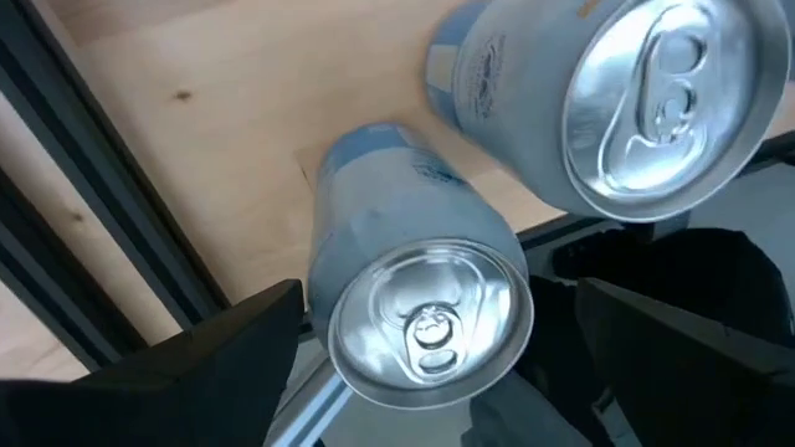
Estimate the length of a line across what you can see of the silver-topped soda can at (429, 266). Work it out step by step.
True span ≈ 5.8 cm
Edges: (311, 266), (526, 266)
Span in the image = 526 - 311 = 215 px
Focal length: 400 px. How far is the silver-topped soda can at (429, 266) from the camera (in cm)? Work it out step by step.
Distance from the camera = focal length · true span / span in the image = 400 · 5.8 / 215 = 10.8 cm
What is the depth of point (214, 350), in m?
0.066
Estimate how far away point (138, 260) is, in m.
0.205
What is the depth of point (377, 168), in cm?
13.5
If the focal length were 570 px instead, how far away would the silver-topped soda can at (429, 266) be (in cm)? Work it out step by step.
Distance from the camera = focal length · true span / span in the image = 570 · 5.8 / 215 = 15.4 cm
